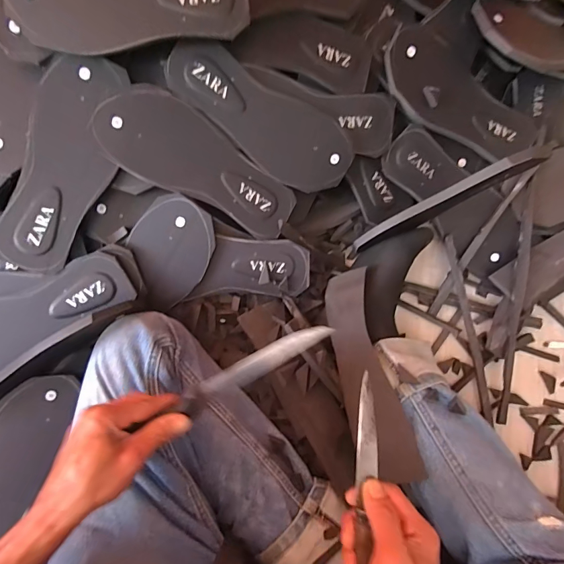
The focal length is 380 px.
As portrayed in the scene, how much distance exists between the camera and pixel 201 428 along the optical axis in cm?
41.9

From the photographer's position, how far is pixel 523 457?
1.637 ft

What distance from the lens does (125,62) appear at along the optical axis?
0.43 m

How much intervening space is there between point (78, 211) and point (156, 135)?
0.13 meters

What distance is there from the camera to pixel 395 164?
528mm

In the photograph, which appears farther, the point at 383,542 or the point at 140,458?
the point at 140,458

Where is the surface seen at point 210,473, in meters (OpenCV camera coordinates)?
(-0.079, 0.212, 0.416)

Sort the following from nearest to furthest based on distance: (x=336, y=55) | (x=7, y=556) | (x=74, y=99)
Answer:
(x=7, y=556) → (x=74, y=99) → (x=336, y=55)

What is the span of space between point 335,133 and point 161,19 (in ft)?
0.77

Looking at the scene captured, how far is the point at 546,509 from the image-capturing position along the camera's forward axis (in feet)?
1.24

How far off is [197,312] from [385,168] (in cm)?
32.9

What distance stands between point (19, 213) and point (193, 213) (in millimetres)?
189

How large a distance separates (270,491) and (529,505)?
0.27 m

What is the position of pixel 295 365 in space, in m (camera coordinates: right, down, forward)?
(0.017, 0.106, 0.475)

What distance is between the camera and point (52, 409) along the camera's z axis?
45.2 centimetres

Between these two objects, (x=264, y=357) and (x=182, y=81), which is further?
(x=182, y=81)

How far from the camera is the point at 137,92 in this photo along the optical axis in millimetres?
430

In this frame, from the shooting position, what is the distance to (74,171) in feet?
1.40

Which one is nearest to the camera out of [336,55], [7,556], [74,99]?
[7,556]

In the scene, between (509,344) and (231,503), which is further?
(509,344)

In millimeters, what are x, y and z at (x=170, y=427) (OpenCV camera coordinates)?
(-102, 132, 341)

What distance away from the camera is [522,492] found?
1.264ft

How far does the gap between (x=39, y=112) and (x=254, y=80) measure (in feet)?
0.80
